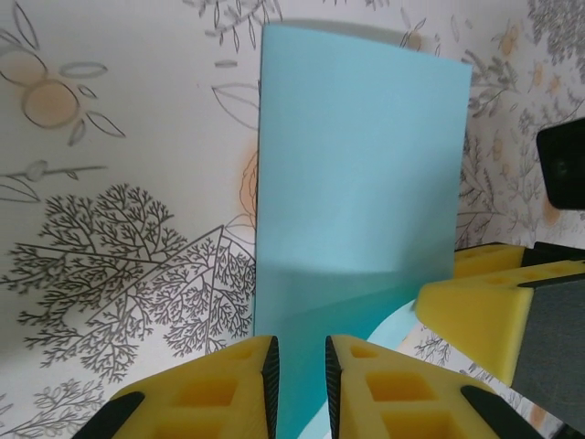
please estimate depth for the paper near (356, 165)
In mm, please.
Answer: around 143 millimeters
Find the distance between the surface at (409, 316) and the camera. In mm, please.
Answer: around 163 millimeters
Depth to the surface at (281, 364), please. In mm, please.
Answer: around 143 millimeters
